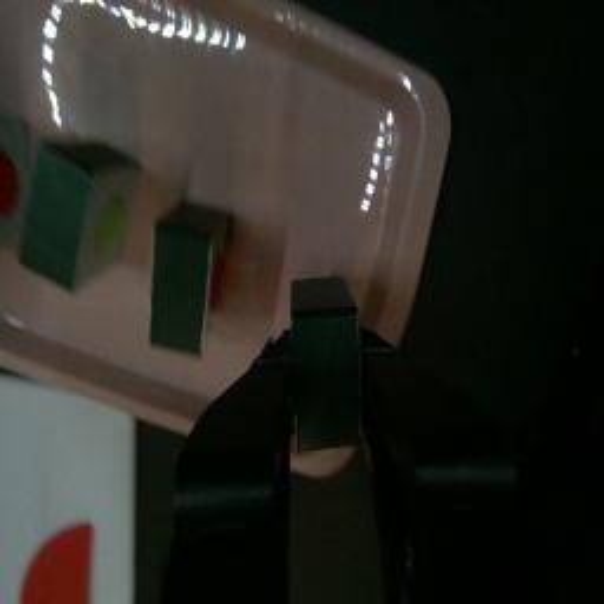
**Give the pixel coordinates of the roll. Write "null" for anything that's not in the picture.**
null

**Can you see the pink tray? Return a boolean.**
true

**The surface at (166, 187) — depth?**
17.2 cm

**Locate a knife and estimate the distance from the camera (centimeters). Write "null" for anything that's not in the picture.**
null

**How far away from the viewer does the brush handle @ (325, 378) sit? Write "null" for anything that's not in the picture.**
null

